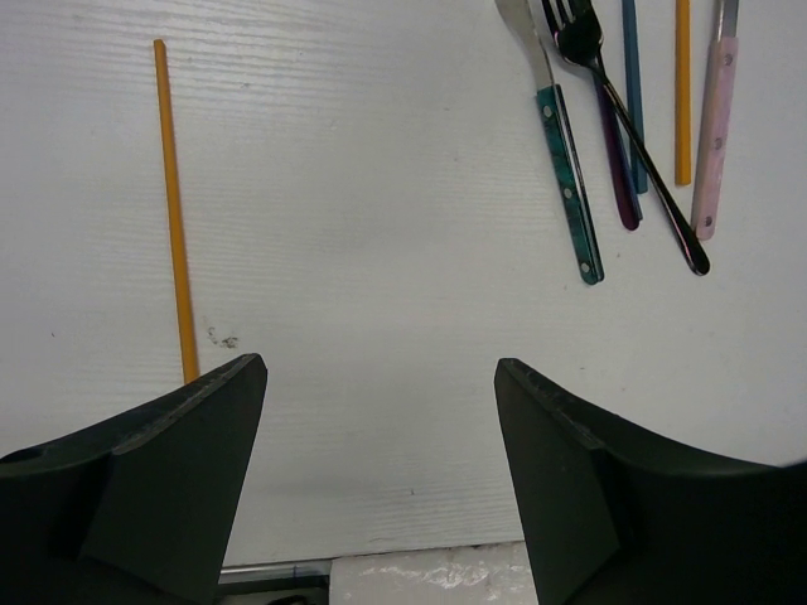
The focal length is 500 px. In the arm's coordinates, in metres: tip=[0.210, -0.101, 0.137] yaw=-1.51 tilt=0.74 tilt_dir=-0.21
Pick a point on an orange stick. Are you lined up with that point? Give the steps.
Orange stick: pixel (160, 56)
Spot straight below the gripper: (334, 303)
Offset right in the image ~ -0.080 m
Offset up in the image ~ 0.120 m
Image right, in the arm's axes = (cos(yaw), sin(yaw)) = (cos(-1.51), sin(-1.51)) = (0.061, -0.998)
Image up, in the arm's axes = (-sin(yaw), cos(yaw)) = (0.998, 0.061)
Move = offset right * image right + offset up * image up = -0.080 * (0.061, -0.998) + 0.120 * (0.998, 0.061) = (0.115, 0.087) m
Goal = tip + move = (0.210, -0.101) + (0.115, 0.087) = (0.325, -0.014) m
Distance to move = sqrt(0.115**2 + 0.087**2) = 0.144 m
Lined up (within 0.02 m)? 0.144 >= 0.02, so no
